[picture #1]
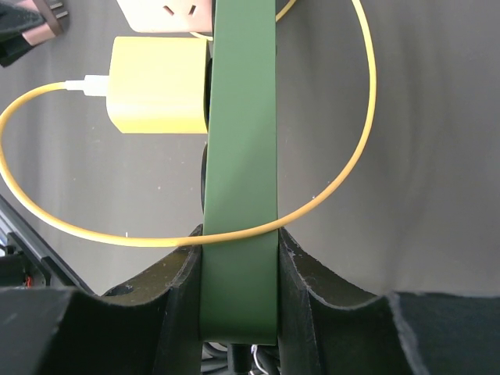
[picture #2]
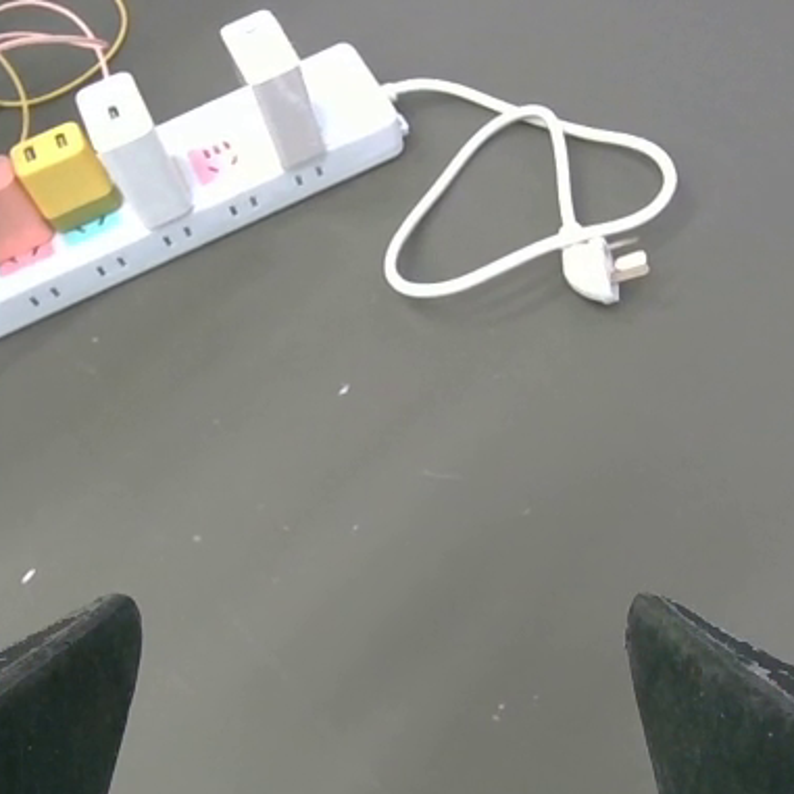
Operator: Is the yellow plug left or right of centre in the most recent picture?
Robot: Left.
